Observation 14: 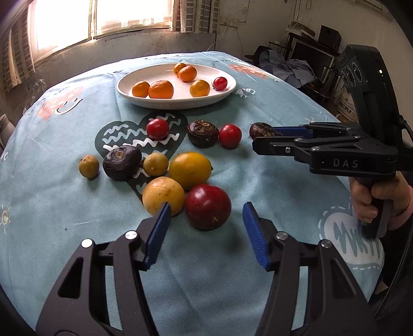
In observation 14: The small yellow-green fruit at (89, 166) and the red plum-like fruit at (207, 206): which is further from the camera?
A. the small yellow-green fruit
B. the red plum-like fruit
A
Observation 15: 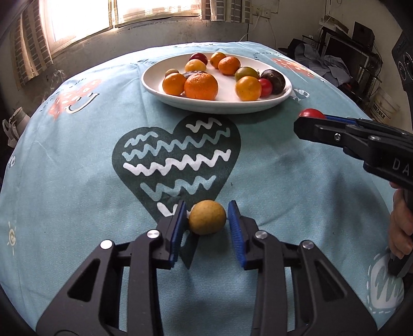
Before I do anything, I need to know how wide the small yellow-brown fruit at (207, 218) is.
2.7 cm
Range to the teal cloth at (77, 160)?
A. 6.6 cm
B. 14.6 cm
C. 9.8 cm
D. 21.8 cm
B
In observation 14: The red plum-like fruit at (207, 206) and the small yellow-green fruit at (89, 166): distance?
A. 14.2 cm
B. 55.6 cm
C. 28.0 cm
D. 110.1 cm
A
